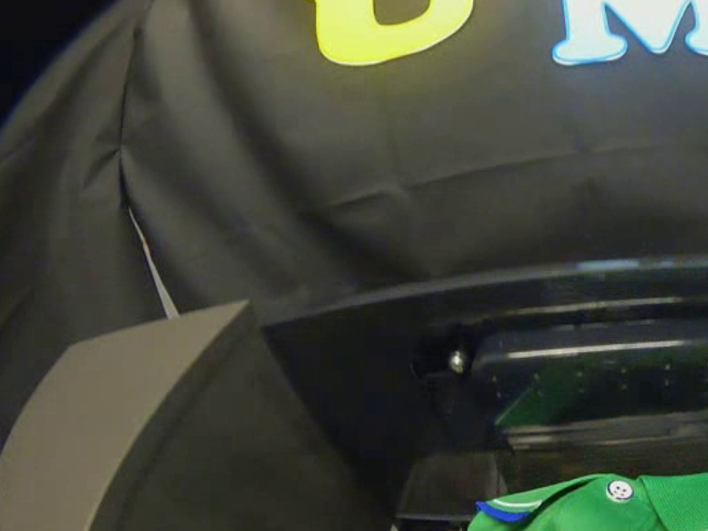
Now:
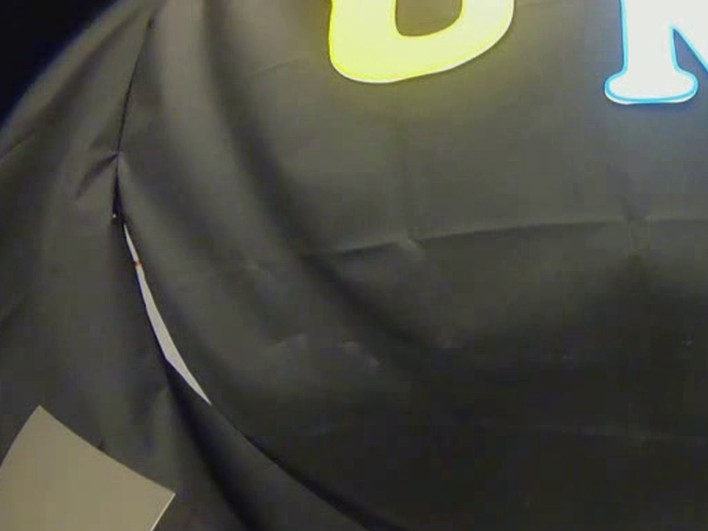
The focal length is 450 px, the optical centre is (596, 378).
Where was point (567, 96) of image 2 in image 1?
[522, 63]
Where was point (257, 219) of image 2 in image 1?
[260, 186]
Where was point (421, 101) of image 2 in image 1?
[401, 75]
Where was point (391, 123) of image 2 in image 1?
[376, 95]
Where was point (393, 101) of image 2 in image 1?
[377, 78]
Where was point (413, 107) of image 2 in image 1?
[394, 81]
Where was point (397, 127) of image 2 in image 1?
[382, 98]
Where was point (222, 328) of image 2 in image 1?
[227, 289]
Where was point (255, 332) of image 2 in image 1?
[259, 289]
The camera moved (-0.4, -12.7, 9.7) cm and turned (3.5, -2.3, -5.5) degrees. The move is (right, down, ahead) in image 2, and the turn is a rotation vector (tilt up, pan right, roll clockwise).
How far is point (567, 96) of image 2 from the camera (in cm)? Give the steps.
Match in image 1: (522, 63)
Lens distortion: too large to triangulate
Depth ≈ 46.5 cm
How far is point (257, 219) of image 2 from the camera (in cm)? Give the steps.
Match in image 1: (260, 186)
Lens distortion: too large to triangulate
Depth ≈ 53.1 cm
